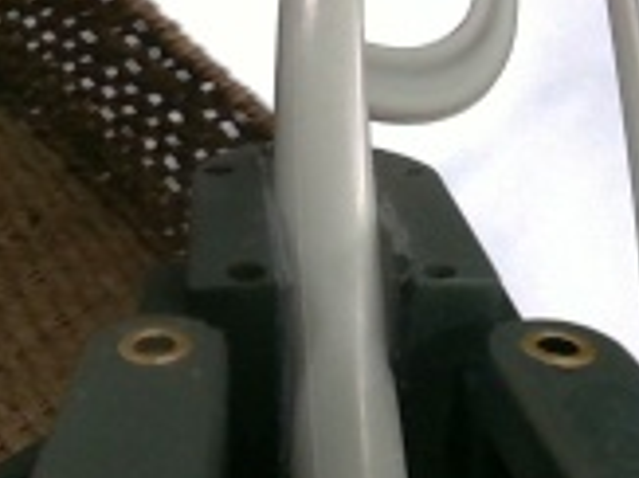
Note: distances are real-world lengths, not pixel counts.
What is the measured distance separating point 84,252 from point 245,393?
0.287 m

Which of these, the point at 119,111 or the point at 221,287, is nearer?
the point at 221,287

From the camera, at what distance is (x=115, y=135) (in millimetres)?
343

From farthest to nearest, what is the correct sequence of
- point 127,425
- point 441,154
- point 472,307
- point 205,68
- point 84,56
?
point 441,154, point 84,56, point 205,68, point 472,307, point 127,425

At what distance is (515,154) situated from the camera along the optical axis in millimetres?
468

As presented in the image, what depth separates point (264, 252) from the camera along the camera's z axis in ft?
0.300

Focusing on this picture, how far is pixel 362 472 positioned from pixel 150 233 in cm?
29.2

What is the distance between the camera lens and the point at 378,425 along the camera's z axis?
0.086m

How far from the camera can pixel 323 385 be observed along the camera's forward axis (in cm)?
8.8

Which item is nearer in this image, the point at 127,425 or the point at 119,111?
the point at 127,425

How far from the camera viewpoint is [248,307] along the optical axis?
0.086 metres

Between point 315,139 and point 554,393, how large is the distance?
0.141ft

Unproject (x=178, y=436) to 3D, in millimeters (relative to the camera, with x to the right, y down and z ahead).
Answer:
(-11, 16, 67)

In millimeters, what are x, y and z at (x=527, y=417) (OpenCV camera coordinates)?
(17, 15, 73)

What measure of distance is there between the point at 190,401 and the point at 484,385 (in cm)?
2.9

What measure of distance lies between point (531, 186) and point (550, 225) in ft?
0.087

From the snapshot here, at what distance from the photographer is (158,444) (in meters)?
0.066

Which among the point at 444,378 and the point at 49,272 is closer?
the point at 444,378

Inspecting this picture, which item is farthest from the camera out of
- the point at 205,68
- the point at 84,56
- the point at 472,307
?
the point at 84,56

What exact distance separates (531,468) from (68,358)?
28.2cm

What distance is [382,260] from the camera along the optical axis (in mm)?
98

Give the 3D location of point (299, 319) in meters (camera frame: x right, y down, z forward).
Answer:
(-0.002, 0.009, 0.092)

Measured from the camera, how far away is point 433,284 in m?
0.088
